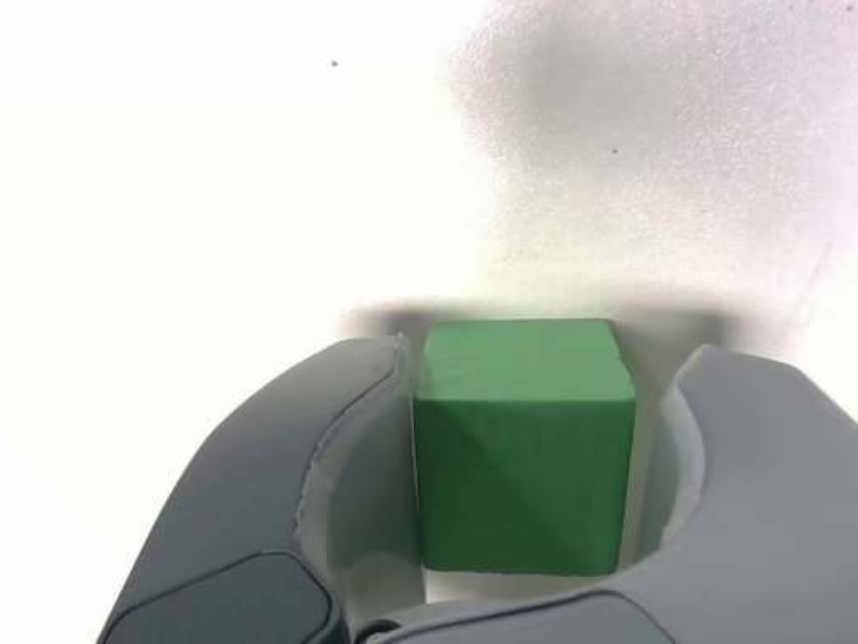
For this image, determine the depth of the green cube. Report lengths in cm.
11.3 centimetres

What's the real length of the green cube, longest dimension? Report lengths in cm.
5.3 centimetres

The green cube — how wide is it in reality? Report lengths in cm.
3.8 centimetres

